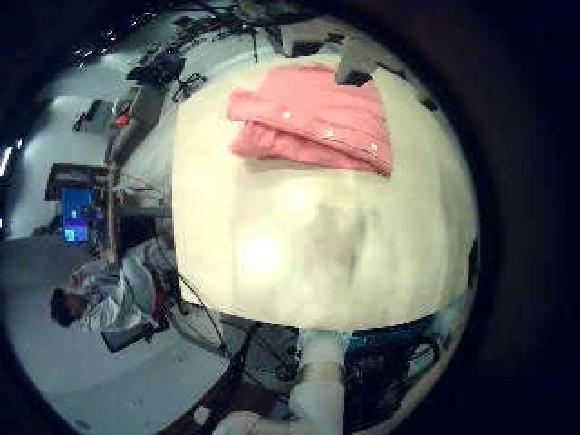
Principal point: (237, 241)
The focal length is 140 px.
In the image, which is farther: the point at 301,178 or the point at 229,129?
the point at 229,129

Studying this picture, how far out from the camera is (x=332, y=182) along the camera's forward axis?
20.0 centimetres

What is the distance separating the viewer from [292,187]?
9.31 inches

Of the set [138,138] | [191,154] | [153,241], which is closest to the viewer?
[191,154]

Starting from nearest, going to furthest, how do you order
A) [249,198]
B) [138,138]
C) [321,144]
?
[321,144] < [249,198] < [138,138]

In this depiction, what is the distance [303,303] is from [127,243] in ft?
6.725

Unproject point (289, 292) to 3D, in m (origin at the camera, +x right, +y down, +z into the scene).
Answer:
(0.106, 0.106, 0.257)

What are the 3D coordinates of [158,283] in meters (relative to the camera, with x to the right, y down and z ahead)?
(-0.717, 0.389, 1.099)

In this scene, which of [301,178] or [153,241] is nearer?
[301,178]

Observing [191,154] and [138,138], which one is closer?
[191,154]

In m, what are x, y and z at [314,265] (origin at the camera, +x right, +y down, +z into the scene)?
(0.144, 0.046, 0.230)

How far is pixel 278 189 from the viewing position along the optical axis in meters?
0.250

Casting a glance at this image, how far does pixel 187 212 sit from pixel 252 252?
0.744 ft

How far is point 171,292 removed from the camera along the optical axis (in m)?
1.605

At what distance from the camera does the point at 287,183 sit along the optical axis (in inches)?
9.48

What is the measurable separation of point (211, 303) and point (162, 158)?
223.7cm

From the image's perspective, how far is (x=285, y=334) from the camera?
40.2 centimetres

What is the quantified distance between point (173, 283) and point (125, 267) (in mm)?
818

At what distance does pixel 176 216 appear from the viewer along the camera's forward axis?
406 millimetres

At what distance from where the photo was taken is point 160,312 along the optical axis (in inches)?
42.52

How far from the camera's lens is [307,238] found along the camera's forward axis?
233 mm

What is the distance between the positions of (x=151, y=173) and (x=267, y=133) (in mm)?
2443

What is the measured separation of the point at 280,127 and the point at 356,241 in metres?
0.233
